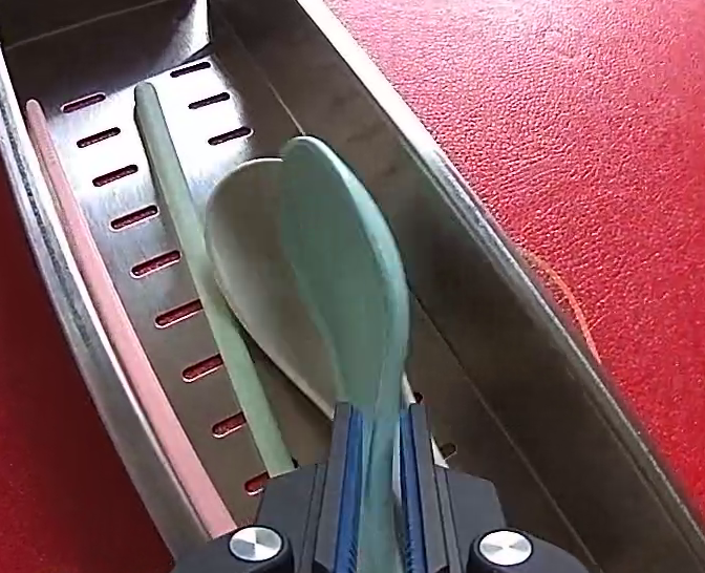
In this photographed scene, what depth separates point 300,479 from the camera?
0.333 ft

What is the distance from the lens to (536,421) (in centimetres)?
15.5

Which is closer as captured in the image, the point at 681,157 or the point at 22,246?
the point at 22,246

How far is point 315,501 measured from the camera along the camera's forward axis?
0.316ft

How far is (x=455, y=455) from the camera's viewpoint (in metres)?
0.163

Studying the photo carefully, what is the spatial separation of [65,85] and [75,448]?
117 mm

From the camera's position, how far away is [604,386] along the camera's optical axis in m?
0.134

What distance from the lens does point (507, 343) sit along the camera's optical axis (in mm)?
152

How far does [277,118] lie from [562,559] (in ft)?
0.530

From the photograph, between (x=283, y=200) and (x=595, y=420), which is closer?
(x=595, y=420)

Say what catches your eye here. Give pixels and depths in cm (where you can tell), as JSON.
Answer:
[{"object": "pale spoon", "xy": [246, 241], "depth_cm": 16.6}, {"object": "red desk", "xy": [642, 144], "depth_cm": 23.7}, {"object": "pink stick", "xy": [107, 282]}, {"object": "mint spoon", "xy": [347, 250], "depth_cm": 14.0}]

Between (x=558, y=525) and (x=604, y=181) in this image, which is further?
(x=604, y=181)

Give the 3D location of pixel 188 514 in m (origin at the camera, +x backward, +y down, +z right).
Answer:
(-0.105, 0.040, -0.028)

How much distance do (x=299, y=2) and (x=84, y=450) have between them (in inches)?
5.26

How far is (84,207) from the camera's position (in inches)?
6.77

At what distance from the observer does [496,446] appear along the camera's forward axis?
0.545ft

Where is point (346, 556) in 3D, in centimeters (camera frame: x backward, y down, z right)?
(-8.4, 3.7, -0.1)

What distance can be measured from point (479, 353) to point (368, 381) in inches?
1.79
